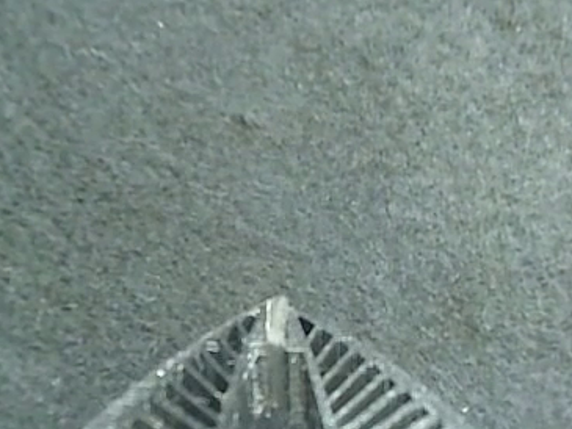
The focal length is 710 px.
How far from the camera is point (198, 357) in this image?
0.113m

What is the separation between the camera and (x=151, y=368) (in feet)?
0.430

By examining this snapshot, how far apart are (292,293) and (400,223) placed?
2.5 cm

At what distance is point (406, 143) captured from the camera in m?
0.135

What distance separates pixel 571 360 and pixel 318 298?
51mm

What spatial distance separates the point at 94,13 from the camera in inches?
5.27

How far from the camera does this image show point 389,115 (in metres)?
0.135

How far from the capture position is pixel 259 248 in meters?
0.133

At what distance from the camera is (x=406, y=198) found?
0.440 ft

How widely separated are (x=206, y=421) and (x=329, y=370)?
0.022 m

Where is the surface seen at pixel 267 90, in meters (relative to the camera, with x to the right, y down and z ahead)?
(-0.003, -0.023, 0.134)

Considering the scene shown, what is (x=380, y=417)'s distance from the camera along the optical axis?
9.9 centimetres

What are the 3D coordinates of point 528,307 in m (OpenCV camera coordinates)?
(0.047, 0.018, 0.134)

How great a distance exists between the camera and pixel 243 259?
13.3 centimetres

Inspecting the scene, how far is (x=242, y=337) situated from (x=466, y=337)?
1.75 inches

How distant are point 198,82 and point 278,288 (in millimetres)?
41

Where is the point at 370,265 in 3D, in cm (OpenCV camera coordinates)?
(1.6, 1.0, 13.3)

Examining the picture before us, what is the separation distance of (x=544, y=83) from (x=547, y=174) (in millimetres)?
18
